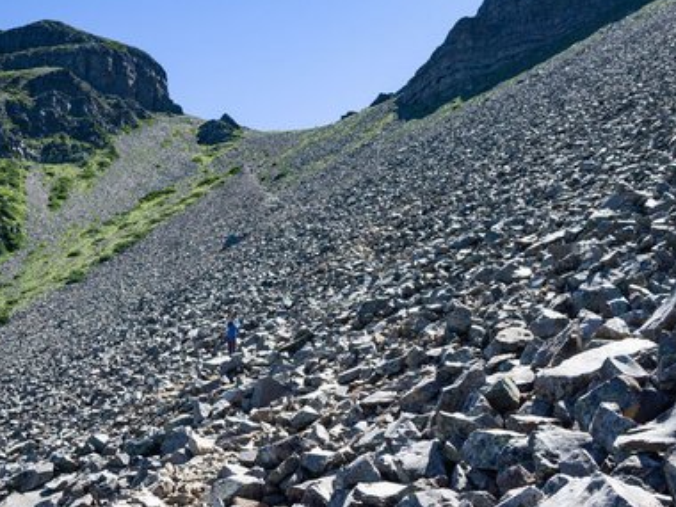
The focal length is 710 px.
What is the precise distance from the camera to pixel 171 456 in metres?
10.3

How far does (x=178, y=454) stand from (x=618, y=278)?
22.3 ft

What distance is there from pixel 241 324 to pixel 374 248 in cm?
541

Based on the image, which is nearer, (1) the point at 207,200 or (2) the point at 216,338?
(2) the point at 216,338

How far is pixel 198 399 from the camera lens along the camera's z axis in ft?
43.6

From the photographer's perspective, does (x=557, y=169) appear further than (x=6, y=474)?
Yes

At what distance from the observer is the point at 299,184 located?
53.4 m

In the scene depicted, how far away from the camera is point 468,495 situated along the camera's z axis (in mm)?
5470

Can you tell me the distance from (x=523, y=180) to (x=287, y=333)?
31.8 ft

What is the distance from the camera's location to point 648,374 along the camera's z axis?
634cm

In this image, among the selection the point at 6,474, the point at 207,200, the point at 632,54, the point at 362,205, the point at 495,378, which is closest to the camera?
the point at 495,378

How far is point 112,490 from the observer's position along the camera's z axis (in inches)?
393

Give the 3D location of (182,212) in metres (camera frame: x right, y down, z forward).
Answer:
(-14.55, -3.77, 65.94)

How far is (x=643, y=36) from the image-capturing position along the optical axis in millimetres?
44166

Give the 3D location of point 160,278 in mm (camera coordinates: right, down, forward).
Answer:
(-9505, 1346, 37580)

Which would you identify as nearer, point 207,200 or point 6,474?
point 6,474

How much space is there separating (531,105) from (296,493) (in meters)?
33.8

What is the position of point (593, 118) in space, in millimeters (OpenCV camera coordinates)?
(9442, -4967, 27445)

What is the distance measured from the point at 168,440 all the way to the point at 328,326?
17.0 ft

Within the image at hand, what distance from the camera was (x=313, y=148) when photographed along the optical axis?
73.7 m

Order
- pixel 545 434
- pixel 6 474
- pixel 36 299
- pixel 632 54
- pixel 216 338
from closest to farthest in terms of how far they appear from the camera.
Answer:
pixel 545 434
pixel 6 474
pixel 216 338
pixel 632 54
pixel 36 299

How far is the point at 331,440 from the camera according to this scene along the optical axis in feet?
30.2

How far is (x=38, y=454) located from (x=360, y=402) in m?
7.88
